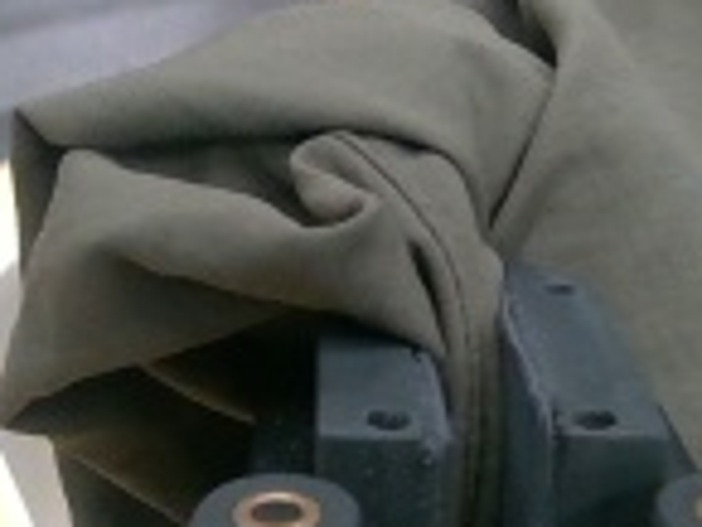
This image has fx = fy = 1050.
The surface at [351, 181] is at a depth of 0.108 m.
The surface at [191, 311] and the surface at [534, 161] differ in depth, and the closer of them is the surface at [191, 311].
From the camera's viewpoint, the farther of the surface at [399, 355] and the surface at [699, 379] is the surface at [699, 379].
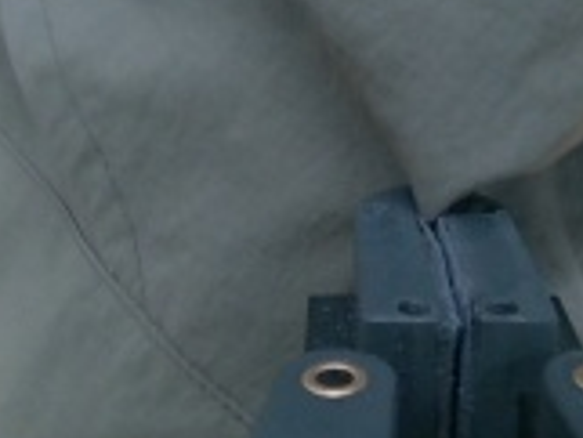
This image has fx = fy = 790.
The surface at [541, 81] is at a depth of 0.106 m.
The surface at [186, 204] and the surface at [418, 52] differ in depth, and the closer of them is the surface at [418, 52].
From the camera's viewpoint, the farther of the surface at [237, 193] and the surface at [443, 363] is the surface at [237, 193].
